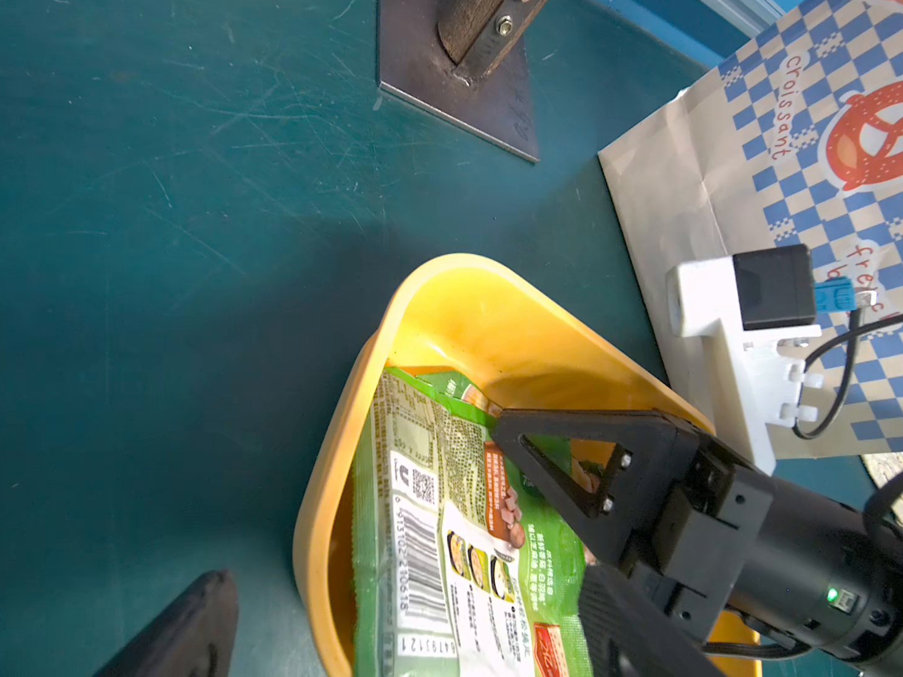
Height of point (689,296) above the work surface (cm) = 10.6
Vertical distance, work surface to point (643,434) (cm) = 8.0
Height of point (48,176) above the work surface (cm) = 0.0
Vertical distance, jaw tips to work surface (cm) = 9.5
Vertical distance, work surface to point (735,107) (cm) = 9.5
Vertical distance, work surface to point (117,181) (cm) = 0.0
